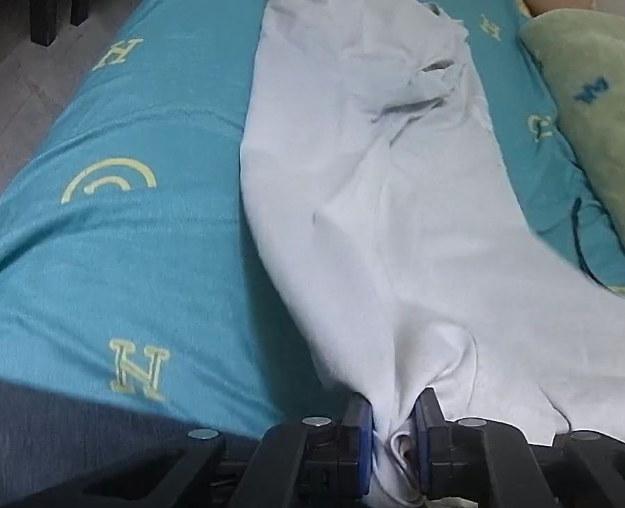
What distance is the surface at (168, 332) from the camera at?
13.3 inches
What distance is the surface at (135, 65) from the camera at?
18.4 inches
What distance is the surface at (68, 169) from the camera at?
15.3 inches
